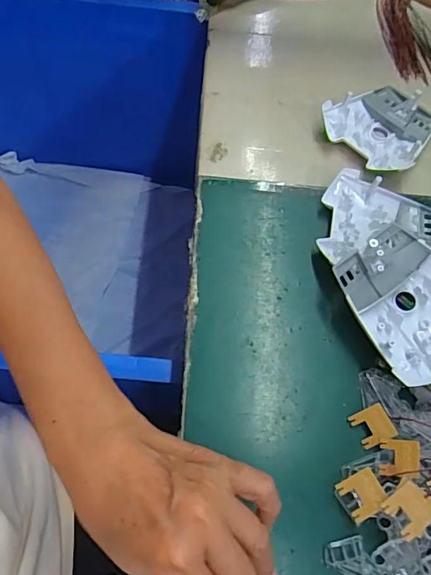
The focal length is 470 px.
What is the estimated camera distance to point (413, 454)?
319mm

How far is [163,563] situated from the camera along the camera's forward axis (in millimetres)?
226

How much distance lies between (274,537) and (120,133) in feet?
2.27

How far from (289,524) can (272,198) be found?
0.27m

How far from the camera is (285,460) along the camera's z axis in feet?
1.09

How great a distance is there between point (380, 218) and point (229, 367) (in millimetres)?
193

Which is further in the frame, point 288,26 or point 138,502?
point 288,26

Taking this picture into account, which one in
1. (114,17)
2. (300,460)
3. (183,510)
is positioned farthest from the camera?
(114,17)

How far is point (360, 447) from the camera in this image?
337mm

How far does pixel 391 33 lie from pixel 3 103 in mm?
613

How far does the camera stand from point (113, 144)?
2.736 feet

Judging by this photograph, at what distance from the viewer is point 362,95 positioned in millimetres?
470

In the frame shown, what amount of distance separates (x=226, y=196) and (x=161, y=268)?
400 mm

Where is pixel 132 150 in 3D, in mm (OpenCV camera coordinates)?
(-150, -249, 839)

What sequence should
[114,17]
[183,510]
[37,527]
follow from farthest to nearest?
1. [114,17]
2. [37,527]
3. [183,510]

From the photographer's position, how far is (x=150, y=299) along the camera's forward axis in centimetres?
79.1

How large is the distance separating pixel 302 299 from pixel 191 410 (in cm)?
12.9

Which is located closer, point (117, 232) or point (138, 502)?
point (138, 502)

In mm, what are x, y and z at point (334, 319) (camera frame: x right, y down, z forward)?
(98, 26, 384)

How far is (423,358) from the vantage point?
0.35 m

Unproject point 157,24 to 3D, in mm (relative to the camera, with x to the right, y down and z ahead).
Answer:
(-74, -339, 592)

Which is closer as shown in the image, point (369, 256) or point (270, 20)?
point (369, 256)

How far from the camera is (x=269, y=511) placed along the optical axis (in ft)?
0.88
